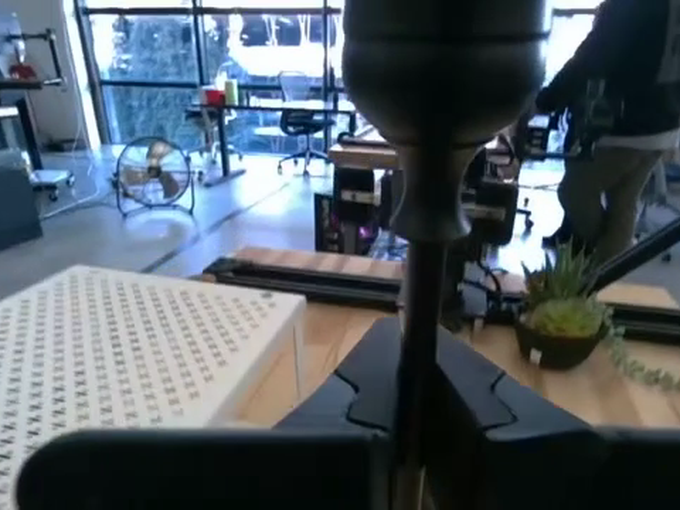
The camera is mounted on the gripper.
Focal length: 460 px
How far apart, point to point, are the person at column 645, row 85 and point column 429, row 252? Around 2.14 metres.
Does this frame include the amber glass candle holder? No.
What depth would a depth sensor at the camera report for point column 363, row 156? 1.89 metres or so.
